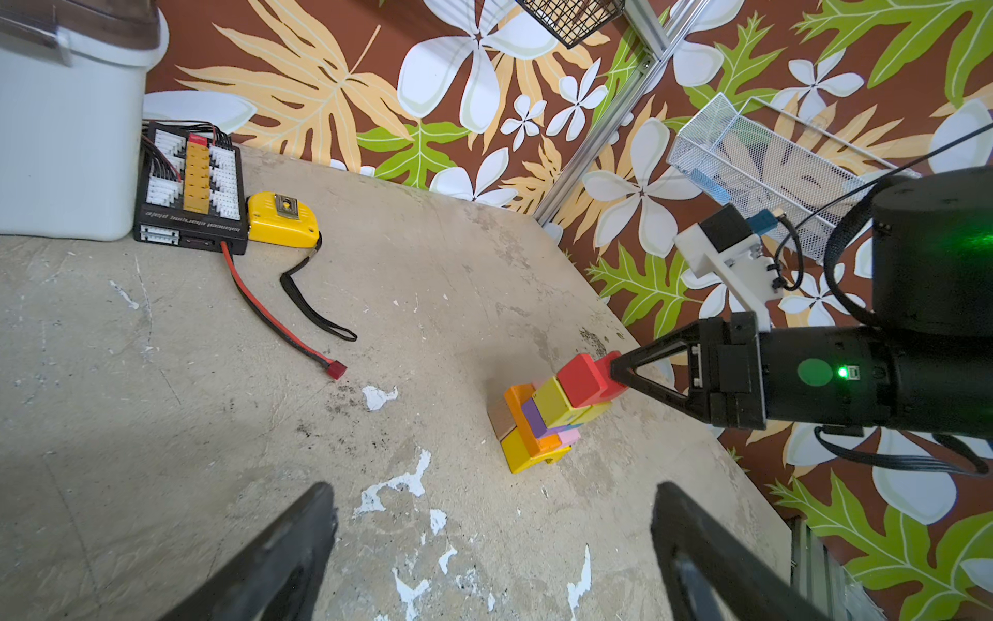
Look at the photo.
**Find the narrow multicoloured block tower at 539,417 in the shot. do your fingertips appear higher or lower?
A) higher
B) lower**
B) lower

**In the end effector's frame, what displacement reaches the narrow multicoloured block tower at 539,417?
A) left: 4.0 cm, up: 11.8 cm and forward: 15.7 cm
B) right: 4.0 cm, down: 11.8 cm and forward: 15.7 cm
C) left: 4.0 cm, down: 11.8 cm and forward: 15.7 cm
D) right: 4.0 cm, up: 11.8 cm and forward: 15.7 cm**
B) right: 4.0 cm, down: 11.8 cm and forward: 15.7 cm

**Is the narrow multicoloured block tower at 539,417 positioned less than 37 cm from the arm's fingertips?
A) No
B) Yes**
B) Yes

